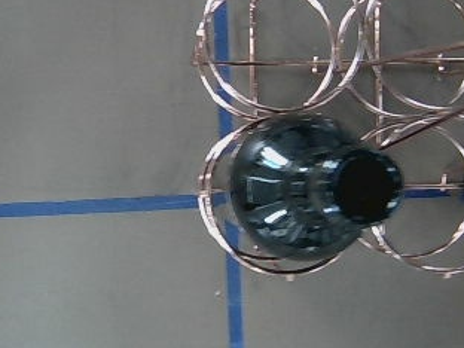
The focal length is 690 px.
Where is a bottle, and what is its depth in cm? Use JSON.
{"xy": [339, 194], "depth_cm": 22.7}
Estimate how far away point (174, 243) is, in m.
0.481
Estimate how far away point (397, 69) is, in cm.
47.9
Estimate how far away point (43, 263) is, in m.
0.481
